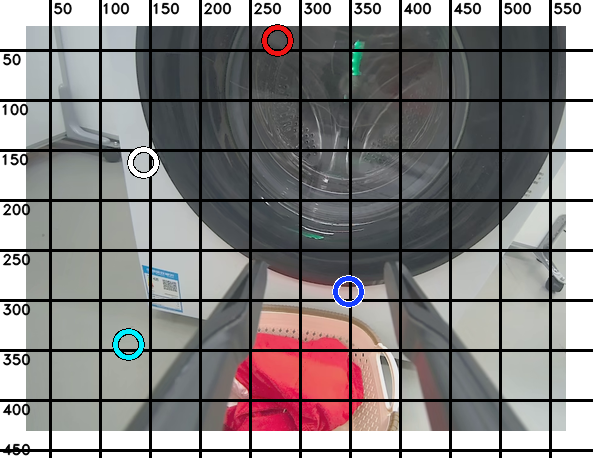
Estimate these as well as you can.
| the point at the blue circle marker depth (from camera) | 49 centimeters |
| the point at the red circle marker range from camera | 36 centimeters |
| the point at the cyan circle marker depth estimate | 52 centimeters |
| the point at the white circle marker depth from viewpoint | 44 centimeters |
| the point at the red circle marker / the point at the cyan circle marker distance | 52 centimeters |
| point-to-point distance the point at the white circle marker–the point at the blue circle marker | 37 centimeters |
